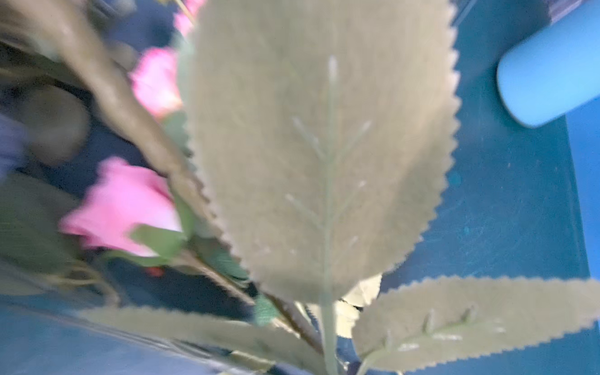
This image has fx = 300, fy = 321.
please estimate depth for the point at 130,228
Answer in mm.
about 175 millimetres

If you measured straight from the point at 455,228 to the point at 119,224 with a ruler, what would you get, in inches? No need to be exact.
about 11 inches

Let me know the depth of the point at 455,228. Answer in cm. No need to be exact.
about 30 centimetres

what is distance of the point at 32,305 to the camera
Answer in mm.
about 197 millimetres

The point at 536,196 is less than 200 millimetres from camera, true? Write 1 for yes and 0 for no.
0

